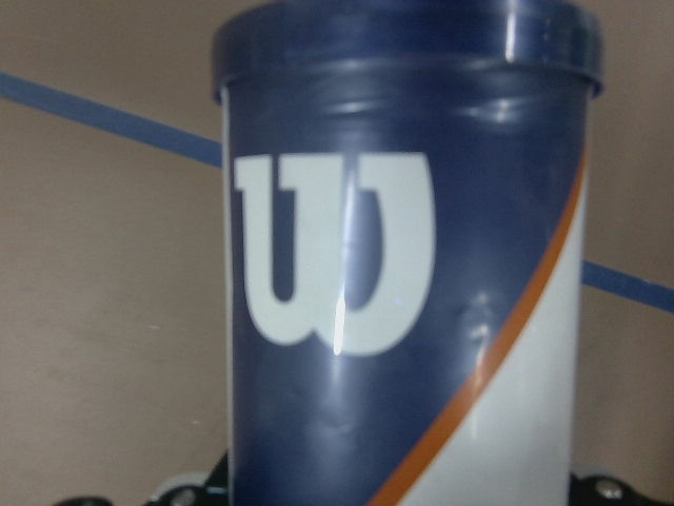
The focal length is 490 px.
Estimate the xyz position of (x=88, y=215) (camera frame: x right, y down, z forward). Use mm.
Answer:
(-103, -16, 203)

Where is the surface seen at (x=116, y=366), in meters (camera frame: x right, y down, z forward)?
(-0.094, 0.047, 0.207)

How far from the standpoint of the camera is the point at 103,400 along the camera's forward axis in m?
0.208

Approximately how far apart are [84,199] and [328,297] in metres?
0.165

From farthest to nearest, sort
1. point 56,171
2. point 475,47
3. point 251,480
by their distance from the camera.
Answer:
point 56,171, point 251,480, point 475,47

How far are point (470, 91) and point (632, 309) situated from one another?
18.5 centimetres

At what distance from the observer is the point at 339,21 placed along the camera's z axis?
0.071 m

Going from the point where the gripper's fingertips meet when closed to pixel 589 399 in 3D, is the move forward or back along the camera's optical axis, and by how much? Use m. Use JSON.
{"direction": "forward", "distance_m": 0.055}

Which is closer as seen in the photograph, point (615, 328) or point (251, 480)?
point (251, 480)

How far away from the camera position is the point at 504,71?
7.3cm

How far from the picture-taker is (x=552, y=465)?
0.096 meters

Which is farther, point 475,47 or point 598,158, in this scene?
point 598,158

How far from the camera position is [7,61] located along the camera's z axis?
19.7 centimetres

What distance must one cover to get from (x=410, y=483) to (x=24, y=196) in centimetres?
19.6

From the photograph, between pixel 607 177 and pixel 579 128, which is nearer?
pixel 579 128

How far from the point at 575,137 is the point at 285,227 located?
0.050m

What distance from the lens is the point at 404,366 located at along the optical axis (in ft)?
0.250

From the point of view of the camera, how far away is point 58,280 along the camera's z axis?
0.204 metres

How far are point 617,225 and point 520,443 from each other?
0.528 ft

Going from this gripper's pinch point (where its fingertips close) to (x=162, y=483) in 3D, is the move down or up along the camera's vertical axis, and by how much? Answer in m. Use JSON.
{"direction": "down", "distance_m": 0.040}

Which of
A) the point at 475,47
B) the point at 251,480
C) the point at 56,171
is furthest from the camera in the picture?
the point at 56,171

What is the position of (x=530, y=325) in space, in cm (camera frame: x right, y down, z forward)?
(3.1, 1.1, 8.0)

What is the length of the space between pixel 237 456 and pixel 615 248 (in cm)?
18.5

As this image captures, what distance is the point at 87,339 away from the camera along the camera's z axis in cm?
20.6

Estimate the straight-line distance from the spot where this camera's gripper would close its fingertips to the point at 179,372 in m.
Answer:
0.094

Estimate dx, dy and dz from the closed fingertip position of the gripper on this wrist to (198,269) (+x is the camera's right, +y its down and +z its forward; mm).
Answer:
(-71, -52, 45)

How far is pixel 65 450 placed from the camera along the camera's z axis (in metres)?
0.209
